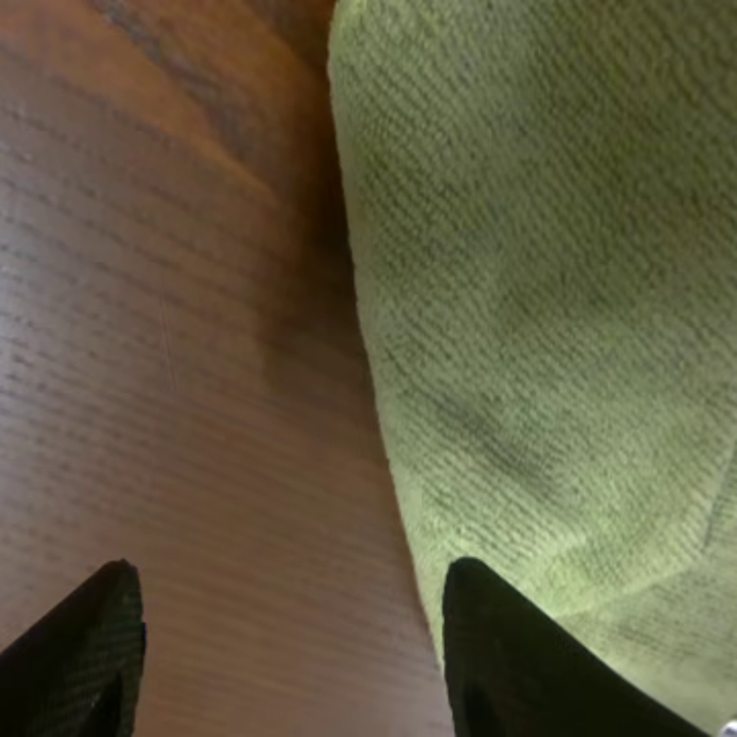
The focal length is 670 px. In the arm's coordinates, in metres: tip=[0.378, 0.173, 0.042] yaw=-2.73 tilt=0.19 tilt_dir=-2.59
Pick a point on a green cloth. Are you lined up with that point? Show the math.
Green cloth: at (643, 170)
Spot straight below the gripper: (239, 432)
Gap right in the image ~ 0.073 m
Gap up in the image ~ 0.055 m
Image right, in the arm's axes = (cos(yaw), sin(yaw)) = (cos(-2.73), sin(-2.73)) = (-0.916, -0.400)
Image up, in the arm's axes = (-sin(yaw), cos(yaw)) = (0.400, -0.916)
Move = gap right * image right + gap up * image up = 0.073 * (-0.916, -0.400) + 0.055 * (0.400, -0.916) = (-0.045, -0.080) m
New position = tip + move = (0.378, 0.173) + (-0.045, -0.080) = (0.333, 0.093) m
Length of the move = sqrt((-0.045)**2 + (-0.080)**2) = 0.092 m
Lined up (within 0.02 m)? 0.092 >= 0.02, so no
